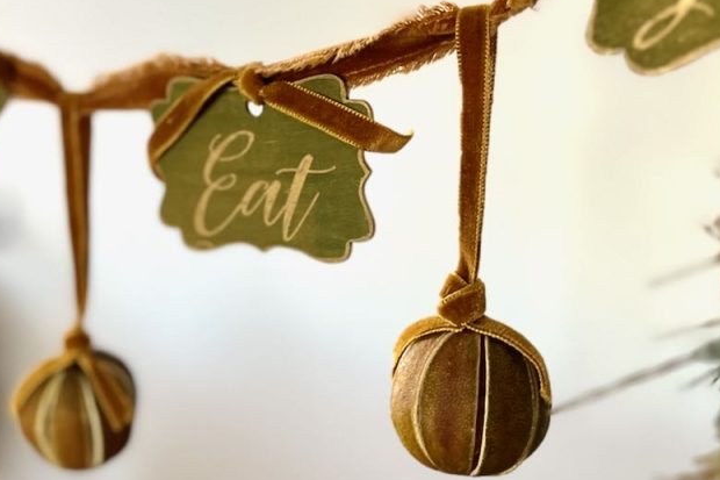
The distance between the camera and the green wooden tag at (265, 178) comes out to 45.3 cm.
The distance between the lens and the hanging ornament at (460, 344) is 39.9 cm.
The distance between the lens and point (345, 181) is 43.4 cm.
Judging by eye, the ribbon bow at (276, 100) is 44.4 cm from the camera.
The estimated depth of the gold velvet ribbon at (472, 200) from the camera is 40.7 cm.
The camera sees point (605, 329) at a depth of 64.9 cm.
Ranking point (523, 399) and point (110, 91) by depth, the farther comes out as point (110, 91).
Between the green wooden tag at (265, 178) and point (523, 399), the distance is 11.8 cm.
